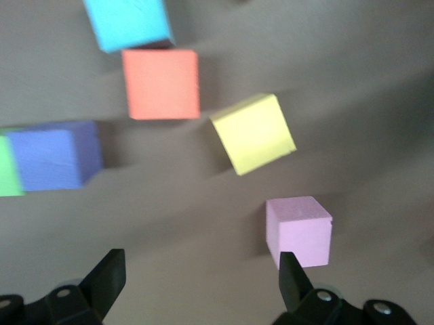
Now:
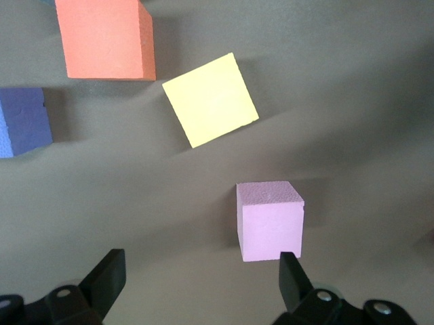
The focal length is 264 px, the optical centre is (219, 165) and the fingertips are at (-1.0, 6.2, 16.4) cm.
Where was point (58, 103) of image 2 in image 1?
[108, 133]
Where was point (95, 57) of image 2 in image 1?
[156, 102]
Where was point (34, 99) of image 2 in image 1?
[89, 131]
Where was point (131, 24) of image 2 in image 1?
[189, 74]
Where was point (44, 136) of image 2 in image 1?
[97, 164]
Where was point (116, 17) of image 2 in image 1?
[176, 68]
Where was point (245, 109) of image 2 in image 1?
[284, 141]
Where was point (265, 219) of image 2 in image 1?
[298, 233]
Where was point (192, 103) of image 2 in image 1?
[240, 138]
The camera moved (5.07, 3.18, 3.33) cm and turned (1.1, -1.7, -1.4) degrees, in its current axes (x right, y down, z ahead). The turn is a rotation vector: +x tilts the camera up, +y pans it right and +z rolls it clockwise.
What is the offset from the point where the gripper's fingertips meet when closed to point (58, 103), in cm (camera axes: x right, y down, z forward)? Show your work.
In image 1: (108, 133)
Lens distortion: small
Without the rotation = (108, 133) rotated by (-1.1, 1.7, 1.4) degrees = (118, 136)
Shift in x = 118 - 58 = 60 px
Pixels from centre = 118 - 219 = -101 px
Depth = (focal length * move right - pixels from centre * move ahead) / shift = (264 * 5.07 - (-101) * 3.33) / 60 = (1338.48 - (-336.33)) / 60 = 1674.81 / 60 = 27.9 cm
Right of the camera: about -17.1 cm
Down from the camera: about -6.7 cm
From the fingertips = (right, down, depth) - fingertips = (-17.1, -6.7, 27.9) - (-1.0, 6.2, 16.4) = (-16.1, -12.9, 11.5) cm
Between the fingers? no
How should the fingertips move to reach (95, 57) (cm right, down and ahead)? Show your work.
In image 1: (156, 102)
Lens distortion: small
Without the rotation = (156, 102) rotated by (-1.1, 1.7, 1.4) degrees = (166, 106)
Shift in x = 166 - 95 = 71 px
Pixels from centre = 166 - 219 = -53 px
Depth = (focal length * move right - pixels from centre * move ahead) / shift = (264 * 5.07 - (-53) * 3.33) / 71 = (1338.48 - (-176.49)) / 71 = 1514.97 / 71 = 21.3 cm
Right of the camera: about -10.2 cm
Down from the camera: about -8.8 cm
From the fingertips = (right, down, depth) - fingertips = (-10.2, -8.8, 21.3) - (-1.0, 6.2, 16.4) = (-9.2, -15.0, 4.9) cm
Between the fingers? no
